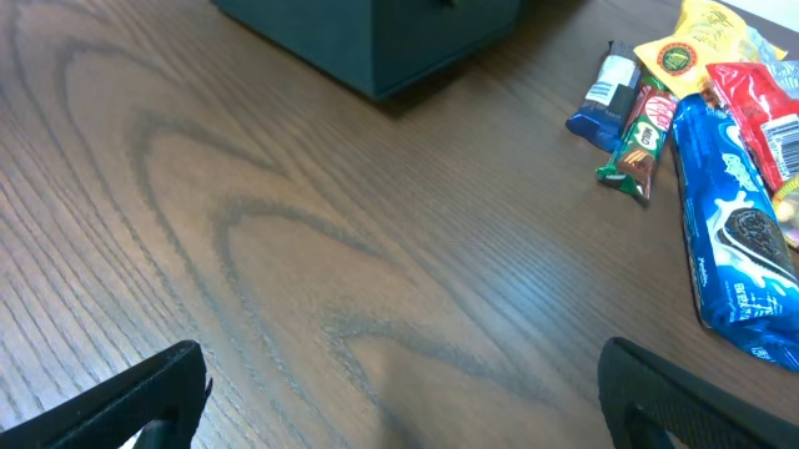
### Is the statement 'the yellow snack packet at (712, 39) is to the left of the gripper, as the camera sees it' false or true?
False

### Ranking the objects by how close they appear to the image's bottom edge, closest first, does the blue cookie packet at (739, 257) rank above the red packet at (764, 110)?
Yes

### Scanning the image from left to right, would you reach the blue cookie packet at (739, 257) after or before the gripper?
After

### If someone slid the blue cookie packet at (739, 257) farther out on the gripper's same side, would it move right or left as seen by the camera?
Right

